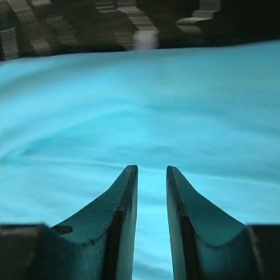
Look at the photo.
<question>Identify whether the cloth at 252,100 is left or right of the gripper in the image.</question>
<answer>right</answer>
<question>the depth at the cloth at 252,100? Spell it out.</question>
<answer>one hundred seventy-one millimetres</answer>
